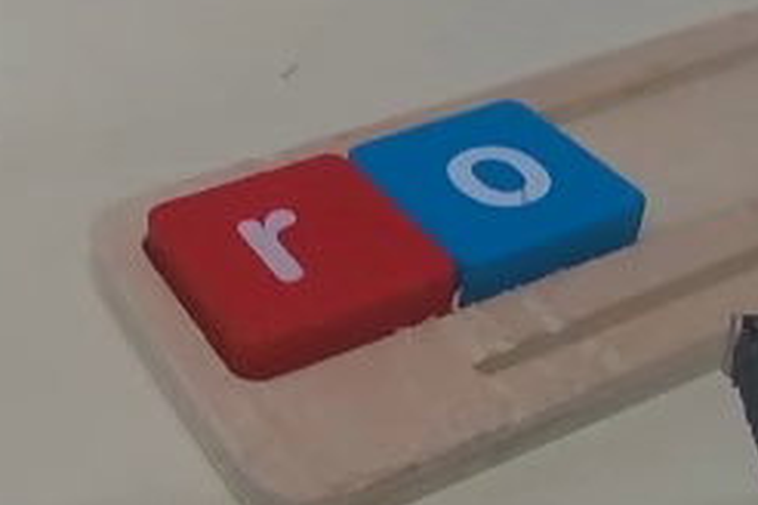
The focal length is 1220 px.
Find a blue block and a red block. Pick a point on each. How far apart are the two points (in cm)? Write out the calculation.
Blue block: pixel (494, 183), depth ≈ 17.1 cm
Red block: pixel (297, 263), depth ≈ 15.7 cm
Gap in the image plane ≈ 3.1 cm
Depth gap = 17.1 - 15.7 = 1.4 cm
Straight-line distance = √(gap in the image plane² + depth gap²) = √(3.1² + 1.4²) = 3.4 cm
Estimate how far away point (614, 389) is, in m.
0.150
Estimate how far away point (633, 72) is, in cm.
20.5
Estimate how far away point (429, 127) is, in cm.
18.1
